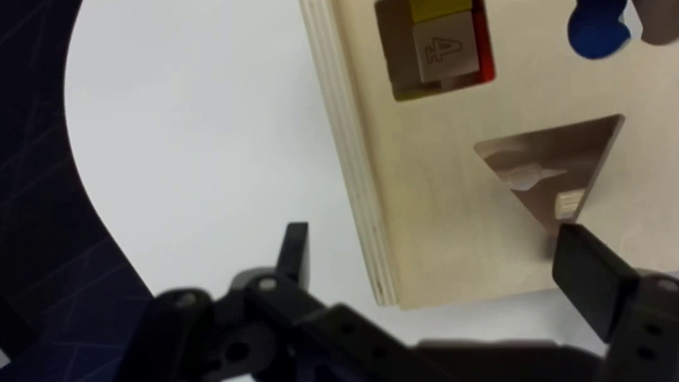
(1) farther from camera: the point at [502, 15] or the point at [0, 278]? Format: JSON
Solution: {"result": "point at [0, 278]"}
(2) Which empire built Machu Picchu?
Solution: The Inca Empire
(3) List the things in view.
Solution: Wooden board with cutouts, colored blocks, blue piece, white table, black gripper
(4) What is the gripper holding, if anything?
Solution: Nothing
(5) Camera-to-point at [528, 87] range (millimeters)? Format: JSON
Solution: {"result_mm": 161}
(6) What's the spatial distance between the point at [0, 278] and the point at [50, 10] (millimeters)? Format: JSON
Solution: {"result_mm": 768}
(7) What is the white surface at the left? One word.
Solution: Table
